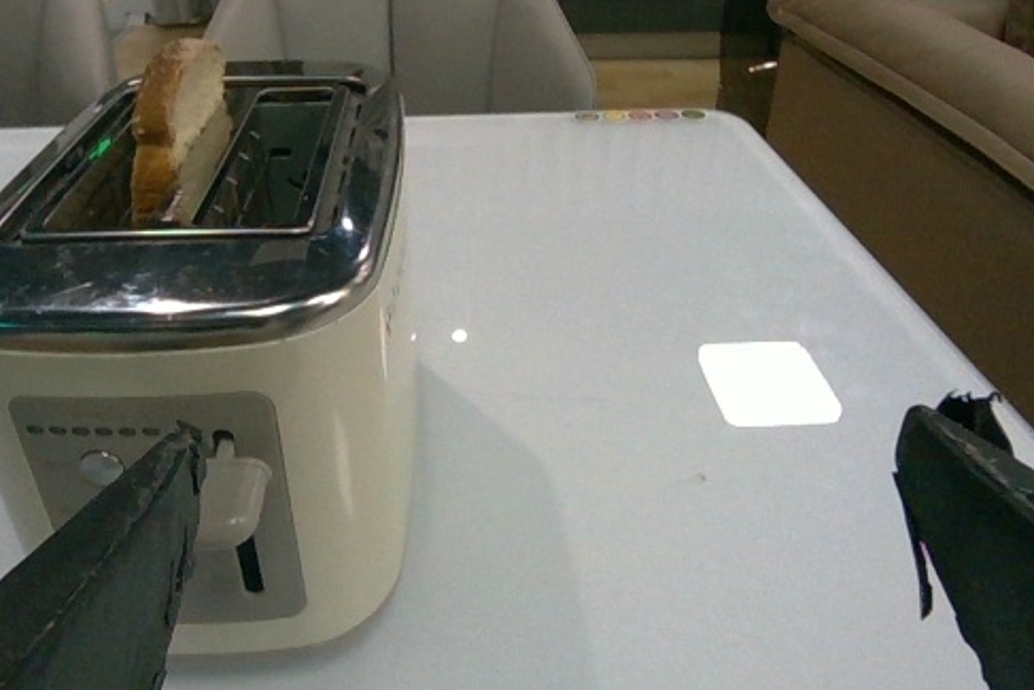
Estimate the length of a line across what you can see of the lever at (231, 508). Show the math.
Real size ≈ 2.8 cm
Opposite edges: (224, 549), (241, 457)
Size in pixels = √((241 - 224)² + (549 - 457)²) = 94 px
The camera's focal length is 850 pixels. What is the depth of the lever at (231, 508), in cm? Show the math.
Depth = focal length · real size / size in pixels = 850 · 2.8 / 94 = 25.3 cm
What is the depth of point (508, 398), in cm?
50.0
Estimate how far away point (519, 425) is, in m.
0.480
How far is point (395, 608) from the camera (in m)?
0.378
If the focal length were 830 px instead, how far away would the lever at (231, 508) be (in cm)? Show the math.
Depth = focal length · real size / size in pixels = 830 · 2.8 / 94 = 24.7 cm
